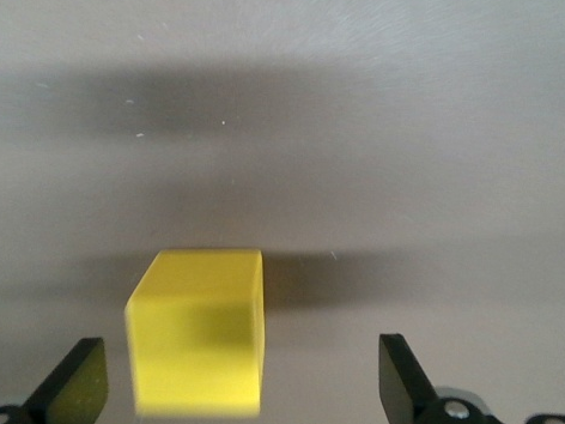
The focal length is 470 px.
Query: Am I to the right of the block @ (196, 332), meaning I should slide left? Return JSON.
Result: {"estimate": true}
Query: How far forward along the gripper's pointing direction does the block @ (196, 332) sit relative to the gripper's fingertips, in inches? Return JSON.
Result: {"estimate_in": 0.7}
